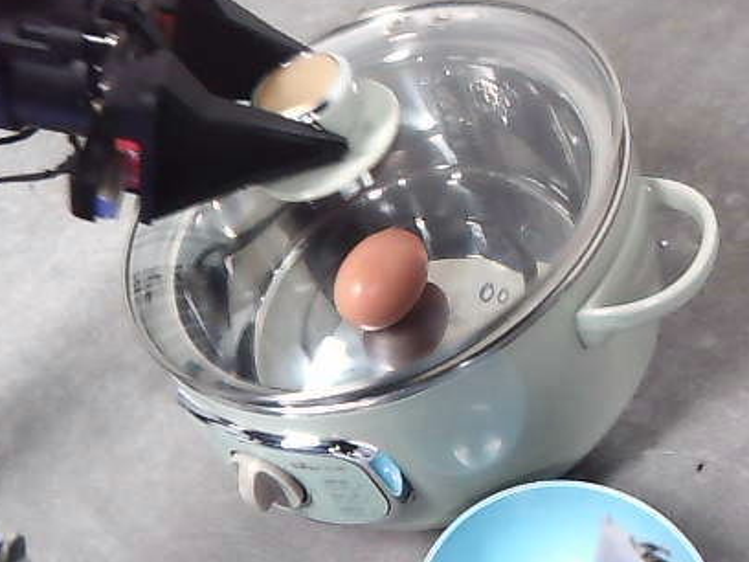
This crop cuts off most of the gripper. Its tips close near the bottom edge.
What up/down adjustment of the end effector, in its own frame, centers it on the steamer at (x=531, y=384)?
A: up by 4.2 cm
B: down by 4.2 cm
B
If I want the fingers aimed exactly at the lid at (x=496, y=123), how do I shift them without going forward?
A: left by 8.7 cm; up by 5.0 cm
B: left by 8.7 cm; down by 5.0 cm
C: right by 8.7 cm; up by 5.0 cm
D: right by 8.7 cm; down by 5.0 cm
C
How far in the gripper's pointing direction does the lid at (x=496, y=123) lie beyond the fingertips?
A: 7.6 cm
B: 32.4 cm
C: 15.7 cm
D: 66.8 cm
B
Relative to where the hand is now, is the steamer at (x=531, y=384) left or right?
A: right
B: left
A
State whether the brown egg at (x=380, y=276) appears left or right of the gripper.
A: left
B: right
B
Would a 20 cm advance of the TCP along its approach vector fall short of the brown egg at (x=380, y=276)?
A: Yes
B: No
A
